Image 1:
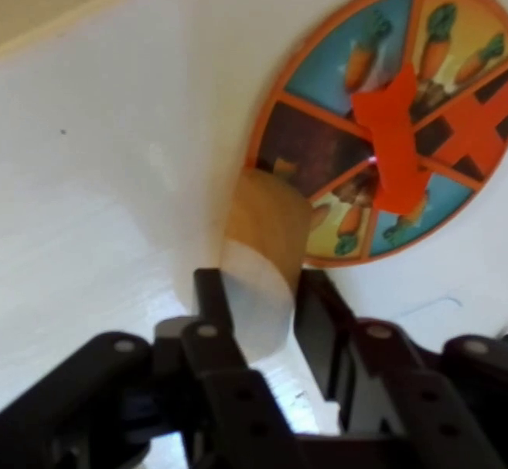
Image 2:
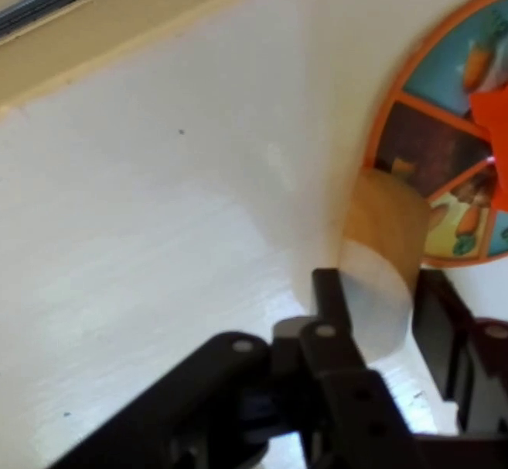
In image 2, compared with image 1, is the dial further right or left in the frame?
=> right
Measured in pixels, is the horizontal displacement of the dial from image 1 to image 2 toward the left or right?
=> right
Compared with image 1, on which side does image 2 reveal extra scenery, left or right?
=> left
